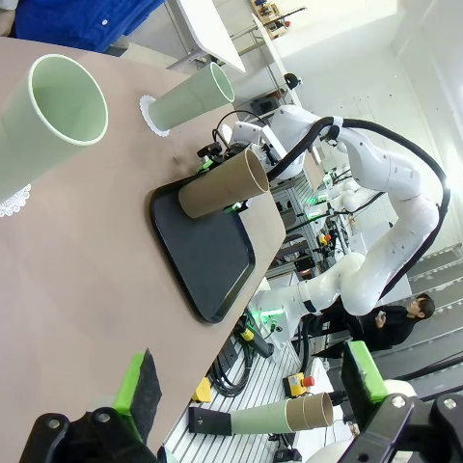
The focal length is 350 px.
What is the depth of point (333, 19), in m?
3.622
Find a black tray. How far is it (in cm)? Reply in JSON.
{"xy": [209, 250], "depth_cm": 69.3}
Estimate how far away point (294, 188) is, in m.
2.674
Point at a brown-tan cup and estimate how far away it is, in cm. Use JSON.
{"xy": [239, 178], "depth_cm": 60.2}
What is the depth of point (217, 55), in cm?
136.7
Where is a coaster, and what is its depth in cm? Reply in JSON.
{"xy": [8, 207], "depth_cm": 30.6}
